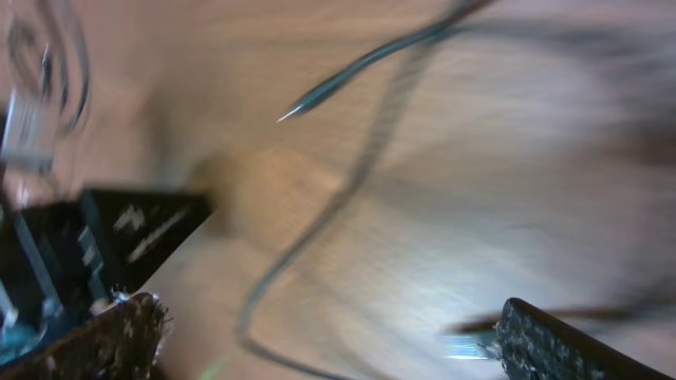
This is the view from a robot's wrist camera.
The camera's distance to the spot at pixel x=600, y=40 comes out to 113 mm.
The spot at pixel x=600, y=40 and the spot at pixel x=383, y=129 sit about 88 mm from each other.
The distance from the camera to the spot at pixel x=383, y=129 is 169 mm.
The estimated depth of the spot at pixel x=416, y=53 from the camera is 150 mm.
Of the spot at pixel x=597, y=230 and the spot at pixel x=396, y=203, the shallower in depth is the spot at pixel x=597, y=230.
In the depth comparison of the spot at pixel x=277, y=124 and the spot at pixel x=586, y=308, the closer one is the spot at pixel x=586, y=308.
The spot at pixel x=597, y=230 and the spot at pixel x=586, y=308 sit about 33 mm from each other.
